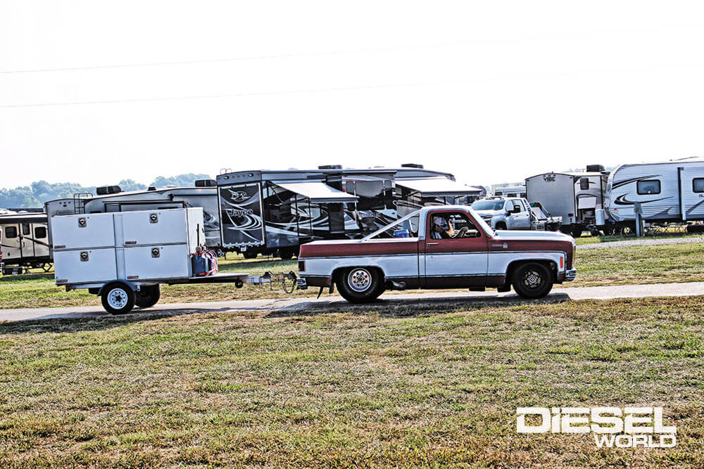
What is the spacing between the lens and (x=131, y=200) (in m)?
26.8

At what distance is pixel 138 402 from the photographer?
6699mm

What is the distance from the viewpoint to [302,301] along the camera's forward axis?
14008 mm

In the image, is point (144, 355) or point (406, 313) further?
point (406, 313)

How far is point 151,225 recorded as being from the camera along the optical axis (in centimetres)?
1325

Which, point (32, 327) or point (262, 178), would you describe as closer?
point (32, 327)

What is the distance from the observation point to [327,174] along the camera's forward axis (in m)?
26.0

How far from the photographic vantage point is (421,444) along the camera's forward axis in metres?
5.18

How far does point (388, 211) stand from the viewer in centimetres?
2653

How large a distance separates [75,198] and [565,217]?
871 inches

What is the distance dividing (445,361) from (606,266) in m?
11.2

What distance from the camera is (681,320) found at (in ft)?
30.6

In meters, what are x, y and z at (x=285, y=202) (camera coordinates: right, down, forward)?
(-2.39, -1.16, 25.12)

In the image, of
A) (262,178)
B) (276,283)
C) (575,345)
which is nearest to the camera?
(575,345)

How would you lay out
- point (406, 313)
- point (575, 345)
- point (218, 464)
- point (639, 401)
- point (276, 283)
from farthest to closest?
point (276, 283)
point (406, 313)
point (575, 345)
point (639, 401)
point (218, 464)

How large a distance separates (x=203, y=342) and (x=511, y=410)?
17.0 ft

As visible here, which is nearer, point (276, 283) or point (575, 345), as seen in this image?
point (575, 345)

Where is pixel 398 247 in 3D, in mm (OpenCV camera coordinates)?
(857, 232, 12789)

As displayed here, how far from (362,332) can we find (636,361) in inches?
151

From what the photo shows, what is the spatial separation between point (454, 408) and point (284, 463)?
1.70m

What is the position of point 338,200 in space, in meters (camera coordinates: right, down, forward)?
(-0.46, -1.20, 24.72)

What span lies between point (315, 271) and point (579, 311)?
4813 mm

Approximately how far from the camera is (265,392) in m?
6.87
